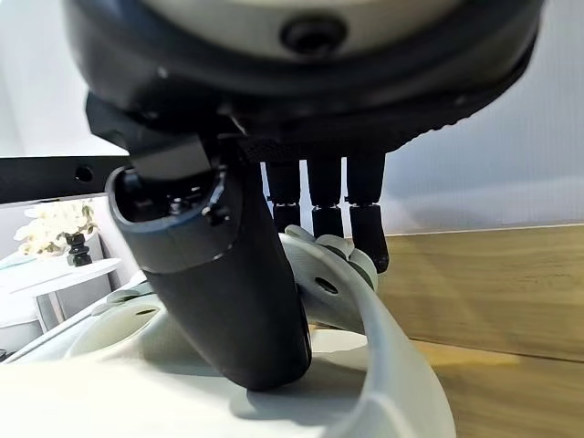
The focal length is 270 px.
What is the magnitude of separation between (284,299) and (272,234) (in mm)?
19

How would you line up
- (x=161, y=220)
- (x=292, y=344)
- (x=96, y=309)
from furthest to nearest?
(x=96, y=309) → (x=292, y=344) → (x=161, y=220)

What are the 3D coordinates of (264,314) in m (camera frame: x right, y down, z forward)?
(-0.006, 0.022, 0.070)

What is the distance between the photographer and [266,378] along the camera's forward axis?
82mm

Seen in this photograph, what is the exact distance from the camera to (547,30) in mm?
129

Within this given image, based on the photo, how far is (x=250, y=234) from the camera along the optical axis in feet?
0.201

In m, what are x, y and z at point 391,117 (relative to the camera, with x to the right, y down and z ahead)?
(0.021, -0.022, 0.056)

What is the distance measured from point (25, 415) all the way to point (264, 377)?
0.083 meters

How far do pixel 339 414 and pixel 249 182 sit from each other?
0.071 metres

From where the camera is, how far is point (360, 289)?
0.089m

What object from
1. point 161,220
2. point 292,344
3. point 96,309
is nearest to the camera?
point 161,220

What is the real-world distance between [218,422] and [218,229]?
0.064m

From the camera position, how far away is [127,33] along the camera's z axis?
0.043m

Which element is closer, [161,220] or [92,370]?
[161,220]

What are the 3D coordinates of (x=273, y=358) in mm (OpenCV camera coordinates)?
(-5, 37, 78)

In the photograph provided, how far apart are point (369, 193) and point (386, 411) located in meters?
0.092

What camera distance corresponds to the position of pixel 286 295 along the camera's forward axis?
7.4cm

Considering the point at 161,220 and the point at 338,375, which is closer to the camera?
the point at 161,220

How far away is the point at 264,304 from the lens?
6.8cm

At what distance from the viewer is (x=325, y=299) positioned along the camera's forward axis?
3.88 inches

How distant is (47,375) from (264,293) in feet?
0.344

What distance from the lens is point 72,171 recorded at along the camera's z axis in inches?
4.38

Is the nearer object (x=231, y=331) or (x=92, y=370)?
(x=231, y=331)
